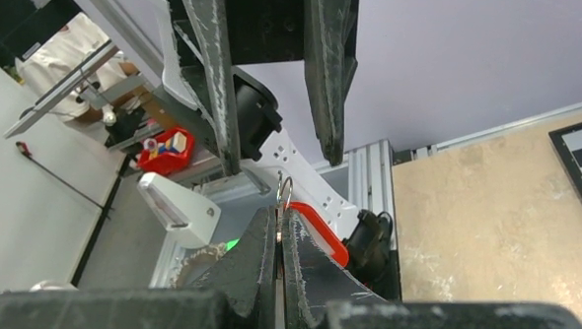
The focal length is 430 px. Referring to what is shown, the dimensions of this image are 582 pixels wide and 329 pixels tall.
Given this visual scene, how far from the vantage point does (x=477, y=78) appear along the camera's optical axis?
789mm

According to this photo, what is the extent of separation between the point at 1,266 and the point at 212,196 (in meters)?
1.801

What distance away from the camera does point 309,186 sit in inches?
22.53

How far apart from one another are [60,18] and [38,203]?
72.92 inches

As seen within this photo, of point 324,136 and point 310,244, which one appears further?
point 324,136

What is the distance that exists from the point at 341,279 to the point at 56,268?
9.386ft

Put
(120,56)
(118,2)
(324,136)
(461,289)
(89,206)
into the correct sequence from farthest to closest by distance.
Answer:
(89,206) → (120,56) → (118,2) → (461,289) → (324,136)

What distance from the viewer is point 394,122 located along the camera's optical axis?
0.893 metres

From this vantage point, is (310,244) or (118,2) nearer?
(310,244)

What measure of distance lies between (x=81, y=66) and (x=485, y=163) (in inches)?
39.64

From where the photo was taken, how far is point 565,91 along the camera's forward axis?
0.783 metres

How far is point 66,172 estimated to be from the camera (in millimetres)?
2750

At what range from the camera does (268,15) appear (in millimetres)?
188

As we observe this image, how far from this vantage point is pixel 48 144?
8.842 ft

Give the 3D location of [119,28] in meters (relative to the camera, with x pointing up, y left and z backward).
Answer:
(0.249, 0.313, -0.773)

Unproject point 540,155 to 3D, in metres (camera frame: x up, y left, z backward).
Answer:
(0.016, -0.415, -0.716)

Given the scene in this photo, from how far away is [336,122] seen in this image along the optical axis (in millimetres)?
138

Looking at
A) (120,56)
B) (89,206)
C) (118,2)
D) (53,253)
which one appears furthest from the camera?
(89,206)

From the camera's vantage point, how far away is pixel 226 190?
108.8cm

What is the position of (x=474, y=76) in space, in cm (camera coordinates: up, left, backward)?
(16.2, -33.7, -78.7)

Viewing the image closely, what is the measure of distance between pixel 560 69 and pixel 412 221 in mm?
372

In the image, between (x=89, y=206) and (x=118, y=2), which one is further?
(x=89, y=206)

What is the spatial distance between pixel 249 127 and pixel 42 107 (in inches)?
34.49
